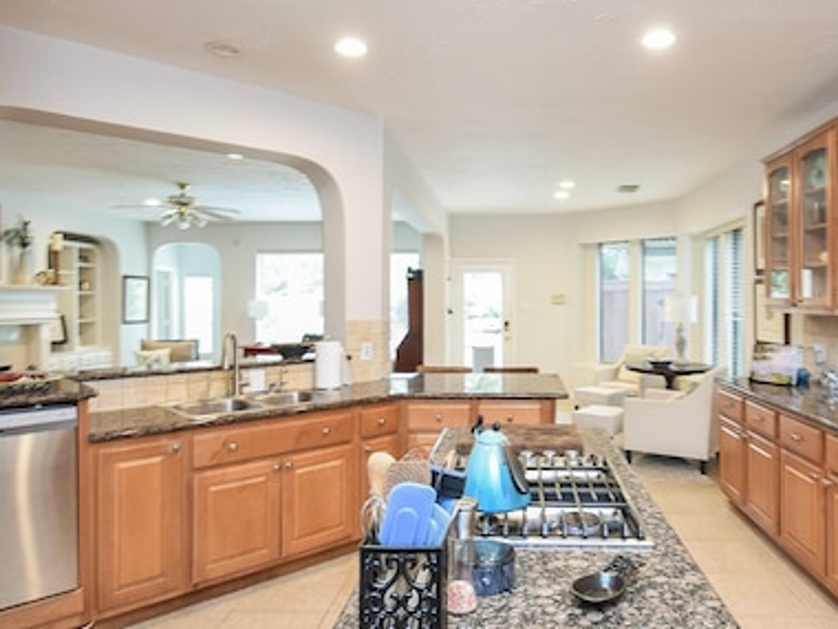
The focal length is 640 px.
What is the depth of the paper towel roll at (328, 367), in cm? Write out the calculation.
Edge pixels: (330, 340), (330, 389)
True span ≈ 30.0 cm
Apparent span = 389 - 340 = 49 px
Distance from the camera = focal length * true span / apparent span = 640 * 30.0 / 49 = 391.8 cm
